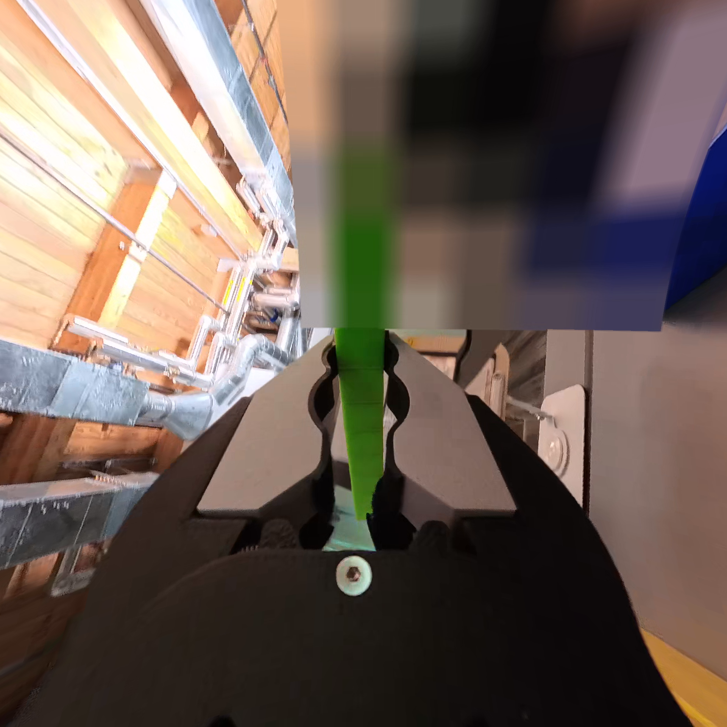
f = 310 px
Prompt: Estimate the camera's range to pixel (16, 172). [m] No need to be exact. Digits only.
Response: 1.8

Prompt: Seen from the camera, which is farther off, pixel (573, 371) or pixel (137, 309)?
Response: pixel (137, 309)

Prompt: Depth estimate for pixel (13, 22), please. [m] No need to be exact. Digits only.
Response: 1.6

Prompt: Give me the depth of pixel (67, 634). [m] No need to be exact. Digits only.
Response: 2.5

Prompt: What's the as-the-crow-flies distance from pixel (16, 172) to pixel (67, 634)? [m] No need to be exact. Digits only.
Response: 3.4

Prompt: Let me know the depth of pixel (30, 192). [m] No need to be exact. Digits only.
Response: 1.9

